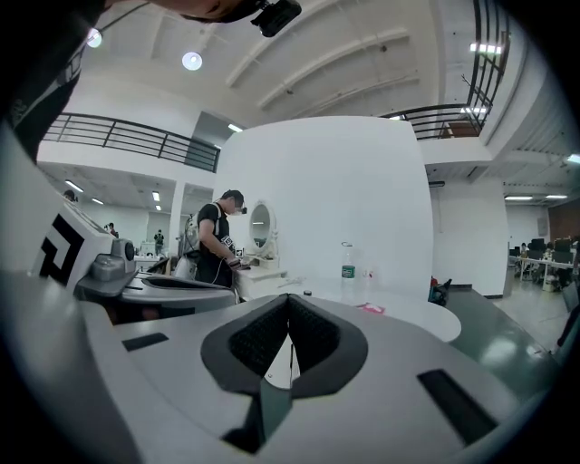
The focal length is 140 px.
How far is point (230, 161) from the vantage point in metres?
2.653

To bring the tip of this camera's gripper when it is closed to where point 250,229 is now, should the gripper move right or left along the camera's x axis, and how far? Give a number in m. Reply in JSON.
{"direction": "left", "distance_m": 0.539}

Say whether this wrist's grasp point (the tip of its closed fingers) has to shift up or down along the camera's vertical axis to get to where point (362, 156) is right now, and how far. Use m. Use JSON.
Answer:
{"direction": "up", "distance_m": 0.650}

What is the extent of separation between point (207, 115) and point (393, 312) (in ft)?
20.140

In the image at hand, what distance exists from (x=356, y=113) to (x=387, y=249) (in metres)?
6.452

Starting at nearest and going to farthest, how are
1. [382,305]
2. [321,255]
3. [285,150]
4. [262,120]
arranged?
[382,305], [321,255], [285,150], [262,120]

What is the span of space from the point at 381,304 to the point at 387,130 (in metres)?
1.291

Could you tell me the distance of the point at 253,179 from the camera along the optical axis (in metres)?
1.957

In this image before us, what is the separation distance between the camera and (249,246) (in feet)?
5.988

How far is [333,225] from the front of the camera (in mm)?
1096

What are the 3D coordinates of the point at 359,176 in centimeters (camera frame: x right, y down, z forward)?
(55.9, -41.7, 99.2)

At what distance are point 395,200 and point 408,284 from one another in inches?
22.68

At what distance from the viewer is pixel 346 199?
1.046m

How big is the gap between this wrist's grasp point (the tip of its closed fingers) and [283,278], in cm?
100.1

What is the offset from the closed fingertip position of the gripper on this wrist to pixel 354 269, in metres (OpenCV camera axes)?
(0.442, 0.225, 0.736)

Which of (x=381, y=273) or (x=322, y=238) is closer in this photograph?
(x=381, y=273)

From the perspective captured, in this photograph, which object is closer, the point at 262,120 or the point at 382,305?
the point at 382,305

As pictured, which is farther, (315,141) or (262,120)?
(262,120)

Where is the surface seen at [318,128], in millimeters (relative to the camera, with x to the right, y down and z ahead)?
(319, -1107, 1301)

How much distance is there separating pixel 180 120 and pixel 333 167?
183.69 inches

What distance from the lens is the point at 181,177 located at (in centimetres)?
271.7

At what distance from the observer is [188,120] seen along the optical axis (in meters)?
2.882

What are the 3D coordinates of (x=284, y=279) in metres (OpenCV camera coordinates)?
(-0.044, 0.404, 1.033)

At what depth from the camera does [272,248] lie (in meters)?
1.547

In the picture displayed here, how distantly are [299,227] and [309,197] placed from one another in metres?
0.305

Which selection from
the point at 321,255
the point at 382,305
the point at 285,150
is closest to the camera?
the point at 382,305

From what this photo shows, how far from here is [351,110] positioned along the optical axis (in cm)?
437.5
